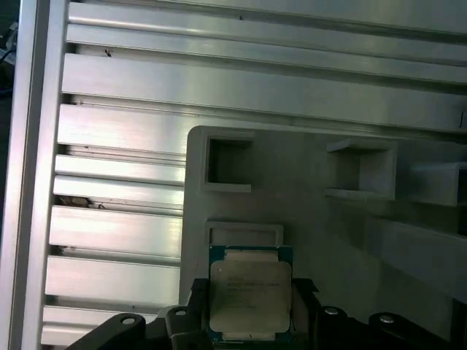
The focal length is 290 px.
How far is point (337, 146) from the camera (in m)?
0.201
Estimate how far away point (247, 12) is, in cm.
22.5
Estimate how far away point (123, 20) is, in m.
0.223
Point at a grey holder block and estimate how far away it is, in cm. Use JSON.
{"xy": [362, 163], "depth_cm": 21.6}
